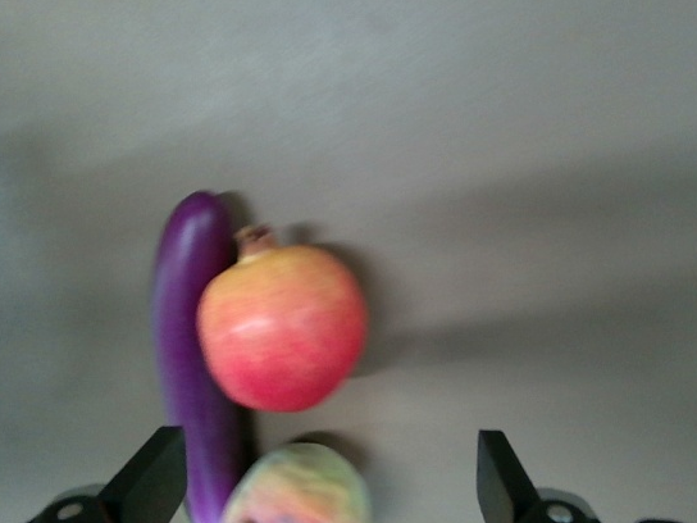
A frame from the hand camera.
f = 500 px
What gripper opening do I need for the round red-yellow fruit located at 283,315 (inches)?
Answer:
2.9
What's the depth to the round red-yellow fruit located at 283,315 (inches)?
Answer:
8.0
